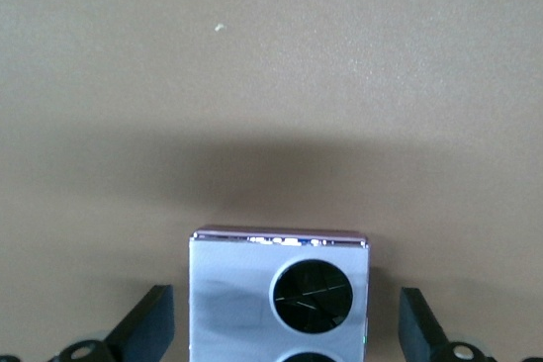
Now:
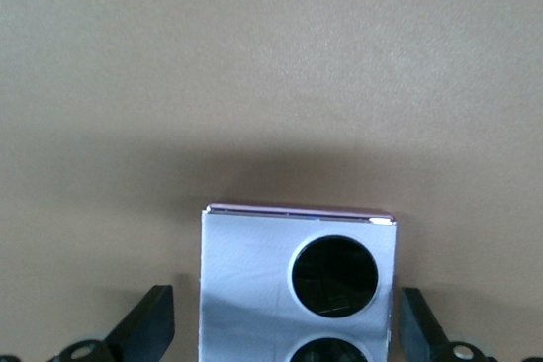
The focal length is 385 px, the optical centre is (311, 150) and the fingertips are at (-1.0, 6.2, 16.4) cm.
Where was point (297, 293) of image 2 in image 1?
[278, 312]
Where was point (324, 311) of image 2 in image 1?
[304, 327]
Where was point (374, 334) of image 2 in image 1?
[350, 348]
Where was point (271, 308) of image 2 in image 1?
[255, 325]
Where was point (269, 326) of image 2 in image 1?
[254, 342]
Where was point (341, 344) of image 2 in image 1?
[320, 358]
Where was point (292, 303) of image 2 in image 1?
[274, 321]
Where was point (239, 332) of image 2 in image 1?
[227, 348]
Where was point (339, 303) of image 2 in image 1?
[318, 319]
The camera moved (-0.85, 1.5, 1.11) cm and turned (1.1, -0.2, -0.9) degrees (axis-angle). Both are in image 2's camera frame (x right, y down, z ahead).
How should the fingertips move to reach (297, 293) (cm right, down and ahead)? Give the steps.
In image 1: (278, 312)
Lens distortion: small
Without the rotation = (278, 312) rotated by (-1.1, 0.2, 0.9) degrees = (276, 320)
Disparity in y = 320 - 293 = 27 px
Pixels from centre = 320 - 150 = 170 px
Depth = (focal length * move down - pixels from centre * move ahead) / disparity = (385 * 1.5 - 170 * 1.11) / 27 = (577.5 - 188.7) / 27 = 388.8 / 27 = 14.4 cm
Right of the camera = (x - centre x) * depth / focal length = (297 - 311) * 14.4 / 385 = -0.5 cm
Down from the camera = (y - centre y) * depth / focal length = (293 - 150) * 14.4 / 385 = 5.3 cm
From the fingertips = (right, down, depth) - fingertips = (-0.5, 5.3, 14.4) - (-1.0, 6.2, 16.4) = (0.5, -0.9, -2.0) cm
Would the fingertips close on that exact spot? maybe
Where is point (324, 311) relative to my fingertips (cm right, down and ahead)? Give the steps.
In image 1: (304, 327)
Lens distortion: small
Without the rotation = (304, 327) rotated by (-1.1, 0.2, 0.9) degrees = (302, 336)
Disparity in y = 336 - 311 = 25 px
Pixels from centre = 336 - 150 = 186 px
Depth = (focal length * move down - pixels from centre * move ahead) / disparity = (385 * 1.5 - 186 * 1.11) / 25 = (577.5 - 206.46) / 25 = 371.04 / 25 = 14.8 cm
Right of the camera = (x - centre x) * depth / focal length = (324 - 311) * 14.8 / 385 = 0.5 cm
Down from the camera = (y - centre y) * depth / focal length = (311 - 150) * 14.8 / 385 = 6.2 cm
From the fingertips = (right, down, depth) - fingertips = (0.5, 6.2, 14.8) - (-1.0, 6.2, 16.4) = (1.5, 0.0, -1.6) cm
Would the fingertips close on that exact spot? yes
